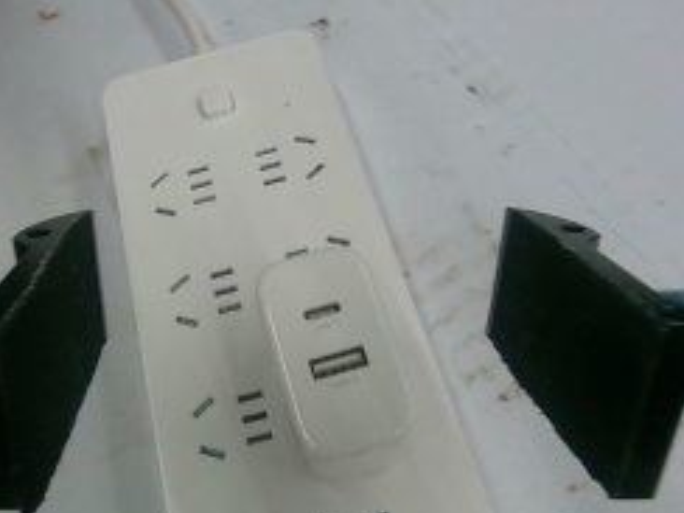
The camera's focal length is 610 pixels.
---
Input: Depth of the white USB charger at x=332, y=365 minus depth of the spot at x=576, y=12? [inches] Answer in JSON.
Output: {"estimate_in": -4.0}
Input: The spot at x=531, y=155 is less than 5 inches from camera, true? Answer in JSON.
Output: {"estimate": false}
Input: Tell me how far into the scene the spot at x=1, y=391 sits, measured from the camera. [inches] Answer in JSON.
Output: {"estimate_in": 2.8}
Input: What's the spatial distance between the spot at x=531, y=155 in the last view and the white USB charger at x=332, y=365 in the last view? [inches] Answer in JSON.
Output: {"estimate_in": 4.9}
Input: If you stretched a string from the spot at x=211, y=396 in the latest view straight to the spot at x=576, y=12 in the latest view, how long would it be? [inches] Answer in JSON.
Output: {"estimate_in": 8.9}
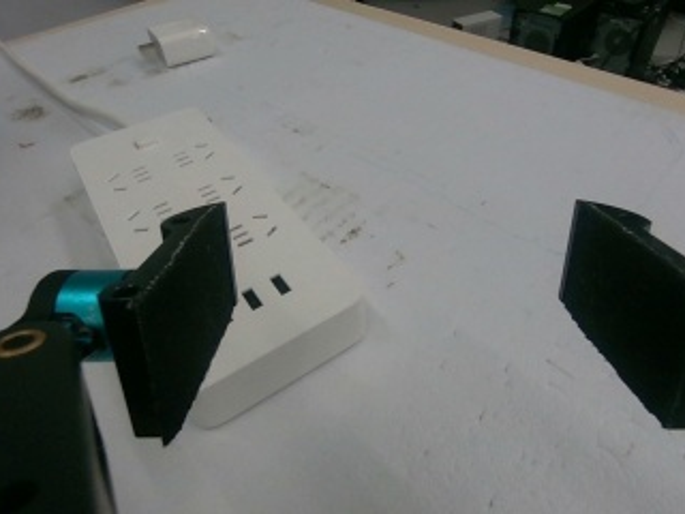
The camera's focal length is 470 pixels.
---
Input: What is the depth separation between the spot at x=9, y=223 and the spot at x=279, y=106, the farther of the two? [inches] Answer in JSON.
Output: {"estimate_in": 3.4}
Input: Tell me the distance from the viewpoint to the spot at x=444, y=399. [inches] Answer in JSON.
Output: {"estimate_in": 7.7}
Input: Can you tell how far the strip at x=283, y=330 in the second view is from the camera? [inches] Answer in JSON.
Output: {"estimate_in": 7.5}
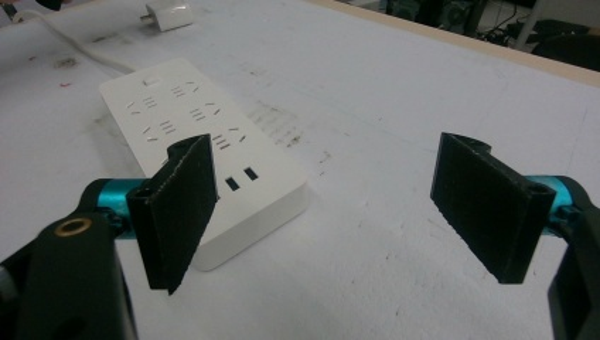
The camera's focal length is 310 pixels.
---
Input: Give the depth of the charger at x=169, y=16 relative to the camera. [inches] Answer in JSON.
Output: {"estimate_in": 16.7}
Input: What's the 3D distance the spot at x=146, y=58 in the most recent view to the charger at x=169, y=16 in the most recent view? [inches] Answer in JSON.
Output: {"estimate_in": 3.5}
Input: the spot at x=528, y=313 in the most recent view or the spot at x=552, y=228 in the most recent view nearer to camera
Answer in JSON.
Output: {"estimate": "spot at x=552, y=228 in the most recent view"}
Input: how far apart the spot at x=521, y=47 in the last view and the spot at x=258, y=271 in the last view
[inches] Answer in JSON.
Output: {"estimate_in": 68.4}
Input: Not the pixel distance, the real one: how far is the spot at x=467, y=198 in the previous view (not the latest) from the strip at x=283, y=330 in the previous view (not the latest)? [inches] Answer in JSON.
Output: {"estimate_in": 6.1}
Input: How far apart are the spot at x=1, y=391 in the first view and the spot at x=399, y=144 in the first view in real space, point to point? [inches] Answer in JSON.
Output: {"estimate_in": 8.0}
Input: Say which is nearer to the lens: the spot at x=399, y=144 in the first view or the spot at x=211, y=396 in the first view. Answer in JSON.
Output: {"estimate": "spot at x=211, y=396 in the first view"}
